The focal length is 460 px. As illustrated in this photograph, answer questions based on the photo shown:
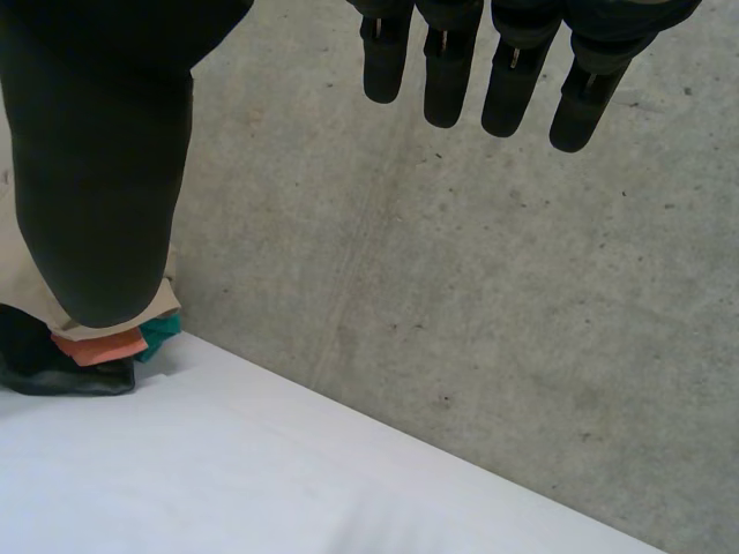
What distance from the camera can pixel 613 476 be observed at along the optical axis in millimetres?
634

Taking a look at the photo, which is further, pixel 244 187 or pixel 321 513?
pixel 244 187

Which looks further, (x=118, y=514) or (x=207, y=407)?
(x=207, y=407)

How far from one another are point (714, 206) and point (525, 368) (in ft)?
1.076

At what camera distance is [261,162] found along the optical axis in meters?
0.786

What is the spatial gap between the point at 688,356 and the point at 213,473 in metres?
0.613

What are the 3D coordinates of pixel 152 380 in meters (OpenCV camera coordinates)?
(-0.285, 0.144, 0.608)

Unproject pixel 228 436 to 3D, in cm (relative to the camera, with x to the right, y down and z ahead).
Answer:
(-16.2, 19.3, 53.4)

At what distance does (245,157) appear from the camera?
0.795 m

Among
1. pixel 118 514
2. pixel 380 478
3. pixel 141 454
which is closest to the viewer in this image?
pixel 118 514

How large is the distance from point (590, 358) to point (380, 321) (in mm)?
311

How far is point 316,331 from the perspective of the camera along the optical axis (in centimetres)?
76.2

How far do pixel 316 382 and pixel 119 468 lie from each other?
1.220 feet

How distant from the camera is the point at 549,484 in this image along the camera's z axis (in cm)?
65.9

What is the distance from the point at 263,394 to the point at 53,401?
0.905ft

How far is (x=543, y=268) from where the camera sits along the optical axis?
0.656m

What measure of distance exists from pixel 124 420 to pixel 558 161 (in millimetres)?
648

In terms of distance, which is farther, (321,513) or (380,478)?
(380,478)

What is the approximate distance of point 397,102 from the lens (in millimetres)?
712

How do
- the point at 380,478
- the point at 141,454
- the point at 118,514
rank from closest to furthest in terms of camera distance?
the point at 118,514 → the point at 141,454 → the point at 380,478

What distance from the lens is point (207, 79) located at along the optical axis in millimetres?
815

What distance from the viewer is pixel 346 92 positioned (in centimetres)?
73.8

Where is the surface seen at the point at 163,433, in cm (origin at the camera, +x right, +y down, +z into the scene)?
(-22.3, 17.7, 49.9)
